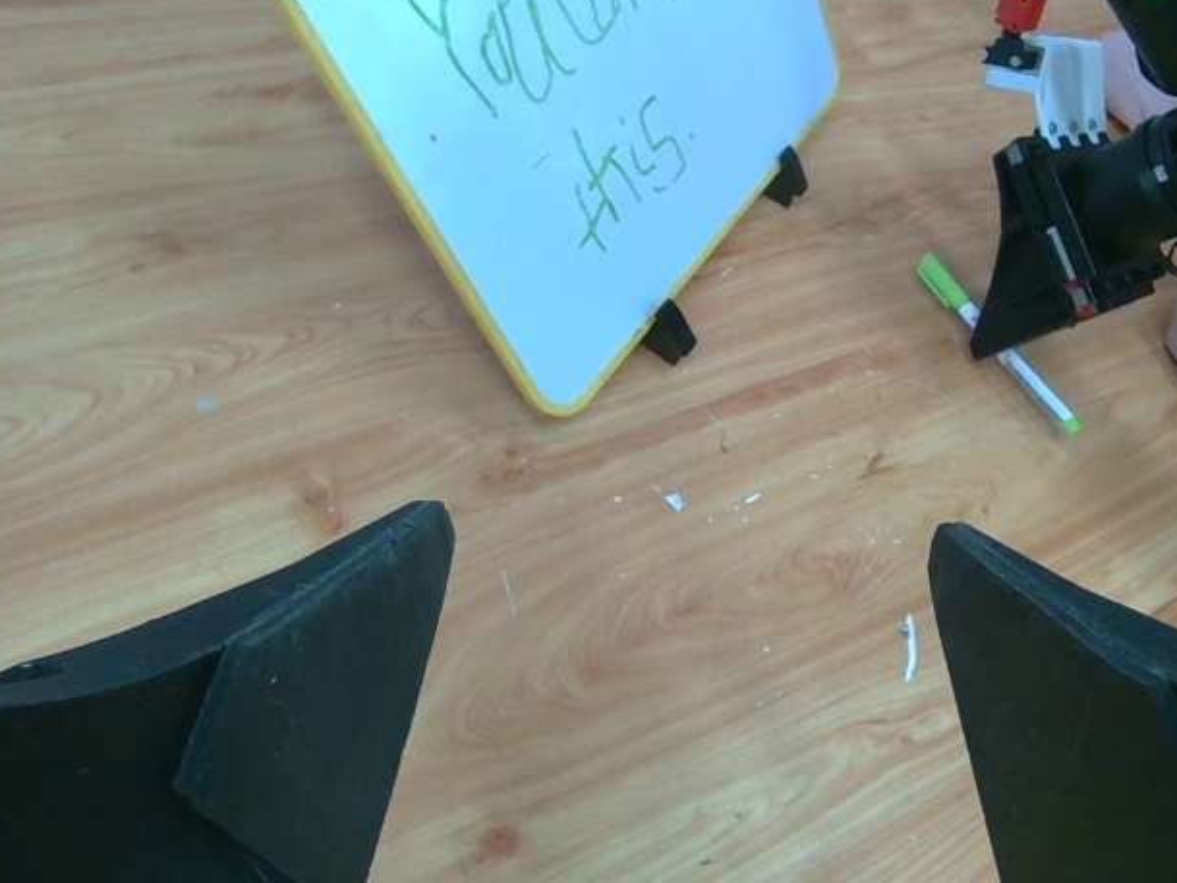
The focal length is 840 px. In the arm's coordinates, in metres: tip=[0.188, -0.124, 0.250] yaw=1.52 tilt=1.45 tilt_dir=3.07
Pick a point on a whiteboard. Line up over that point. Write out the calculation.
Whiteboard: pixel (582, 91)
Where the gripper would land: (587, 778)
Gap right in the image: about -0.037 m
Gap up in the image: about 0.273 m
Image right, in the arm's axes = (cos(yaw), sin(yaw)) = (cos(1.52), sin(1.52)) = (0.051, 0.999)
Image up, in the arm's axes = (-sin(yaw), cos(yaw)) = (-0.999, 0.051)
Move = gap right * image right + gap up * image up = -0.037 * (0.051, 0.999) + 0.273 * (-0.999, 0.051) = (-0.275, -0.023) m
New position = tip + move = (0.188, -0.124) + (-0.275, -0.023) = (-0.087, -0.147) m
Length of the move = sqrt((-0.275)^2 + (-0.023)^2) = 0.276 m
Lined up before moving (within 0.02 m)? 0.276 >= 0.02, so no
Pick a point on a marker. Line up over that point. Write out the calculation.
Marker: pixel (934, 273)
Where the gripper would land: (587, 778)
Gap right in the image: about 0.189 m
Gap up in the image: about 0.304 m
Image right, in the arm's axes = (cos(yaw), sin(yaw)) = (cos(1.52), sin(1.52)) = (0.051, 0.999)
Image up, in the arm's axes = (-sin(yaw), cos(yaw)) = (-0.999, 0.051)
Move = gap right * image right + gap up * image up = 0.189 * (0.051, 0.999) + 0.304 * (-0.999, 0.051) = (-0.294, 0.204) m
New position = tip + move = (0.188, -0.124) + (-0.294, 0.204) = (-0.106, 0.080) m
Length of the move = sqrt((-0.294)^2 + 0.204^2) = 0.358 m
Lined up before moving (within 0.02 m)? 0.358 >= 0.02, so no
